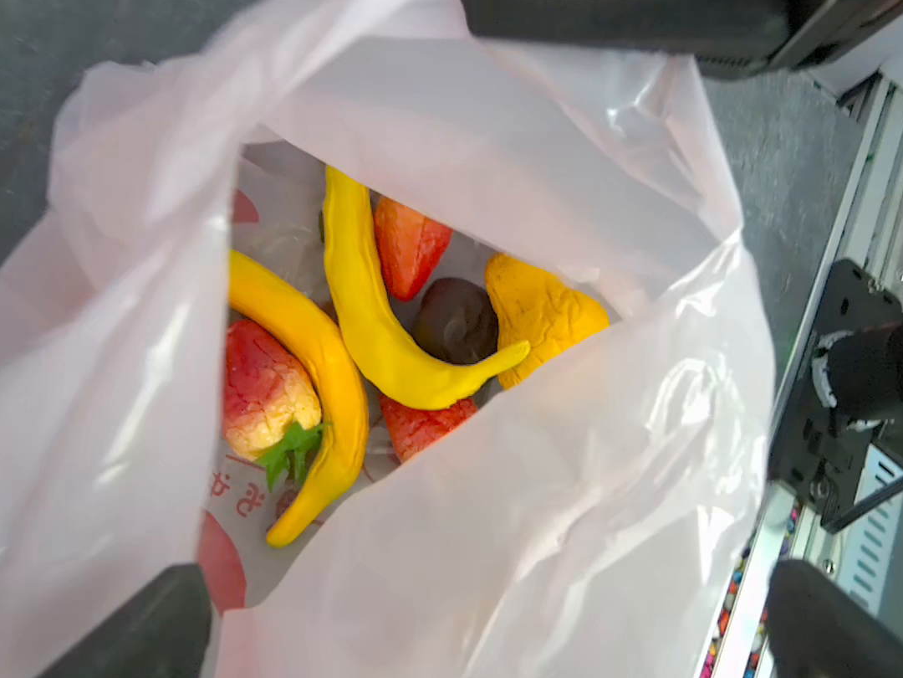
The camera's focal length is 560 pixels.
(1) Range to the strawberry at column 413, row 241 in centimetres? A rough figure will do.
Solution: 33 cm
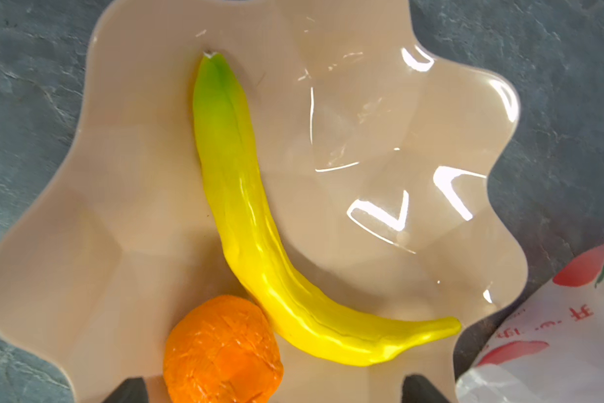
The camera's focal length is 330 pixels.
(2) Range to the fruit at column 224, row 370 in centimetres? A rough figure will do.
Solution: 15 cm
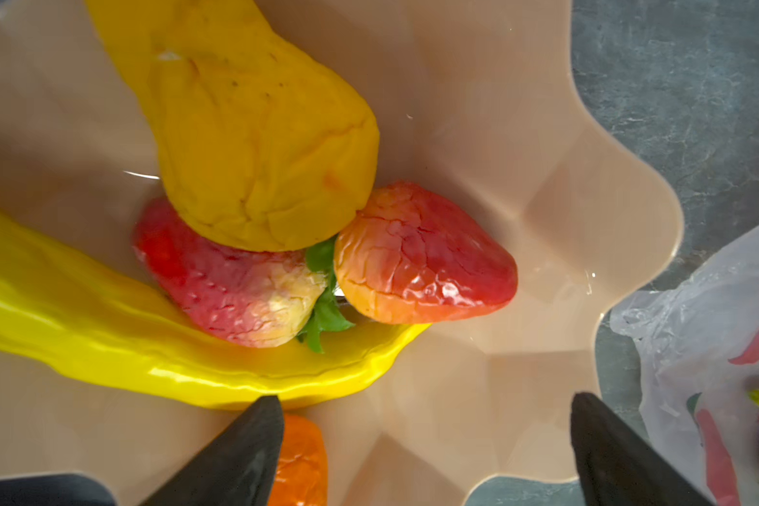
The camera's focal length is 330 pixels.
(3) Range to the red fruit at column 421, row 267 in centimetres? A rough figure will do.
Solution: 11 cm
